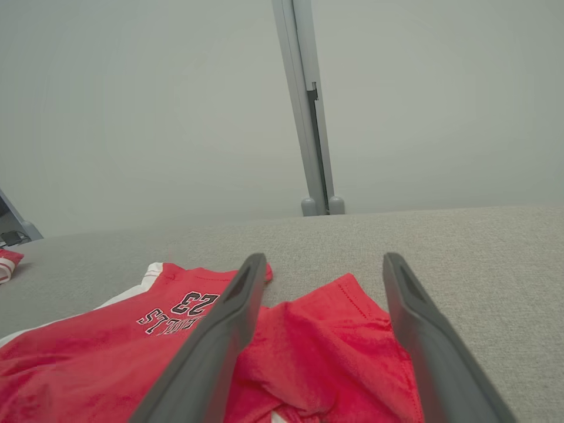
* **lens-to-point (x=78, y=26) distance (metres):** 0.680
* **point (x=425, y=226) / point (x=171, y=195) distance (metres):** 0.705
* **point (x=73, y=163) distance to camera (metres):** 0.877
